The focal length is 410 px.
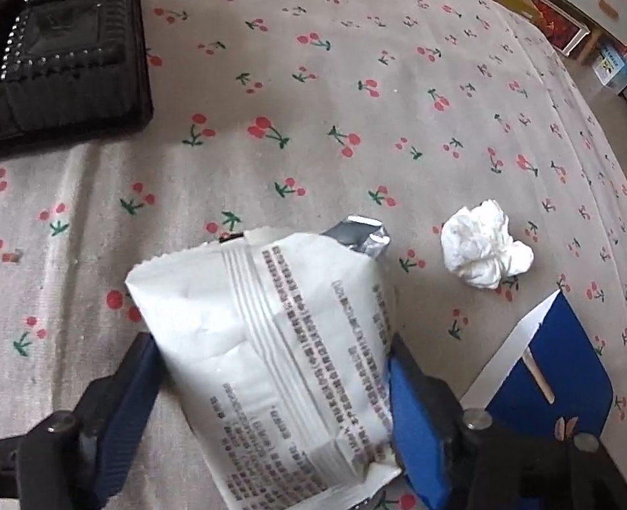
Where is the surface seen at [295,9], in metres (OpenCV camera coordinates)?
(-0.007, -0.143, 0.205)

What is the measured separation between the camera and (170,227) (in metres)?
0.133

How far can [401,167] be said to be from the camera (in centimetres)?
17.8

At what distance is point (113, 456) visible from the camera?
0.071 m

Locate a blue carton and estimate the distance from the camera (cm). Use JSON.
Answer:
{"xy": [556, 372], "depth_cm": 13.8}

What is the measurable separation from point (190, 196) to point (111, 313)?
2.00 inches

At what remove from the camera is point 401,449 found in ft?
0.312

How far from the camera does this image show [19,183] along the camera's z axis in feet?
0.375

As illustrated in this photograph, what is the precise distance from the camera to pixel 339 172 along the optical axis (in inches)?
6.51

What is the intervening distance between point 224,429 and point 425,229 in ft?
0.374

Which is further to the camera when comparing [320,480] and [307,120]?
[307,120]

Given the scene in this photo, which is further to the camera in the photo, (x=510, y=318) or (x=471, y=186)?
(x=471, y=186)

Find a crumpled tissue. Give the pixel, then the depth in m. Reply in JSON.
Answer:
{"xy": [484, 251], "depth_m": 0.151}

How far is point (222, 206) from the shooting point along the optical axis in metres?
0.143

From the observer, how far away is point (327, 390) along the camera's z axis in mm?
105

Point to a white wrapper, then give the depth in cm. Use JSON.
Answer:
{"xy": [283, 366], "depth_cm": 10.3}

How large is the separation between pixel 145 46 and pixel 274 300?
13.6 cm

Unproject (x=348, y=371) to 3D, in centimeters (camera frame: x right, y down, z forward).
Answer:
(1.0, 3.2, 10.7)

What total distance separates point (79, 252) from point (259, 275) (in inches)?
2.41

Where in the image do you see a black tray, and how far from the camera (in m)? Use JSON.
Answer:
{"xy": [21, 50], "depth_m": 0.098}

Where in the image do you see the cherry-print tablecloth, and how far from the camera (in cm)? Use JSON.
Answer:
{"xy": [283, 57], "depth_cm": 18.4}

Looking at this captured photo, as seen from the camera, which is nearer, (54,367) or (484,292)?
(54,367)
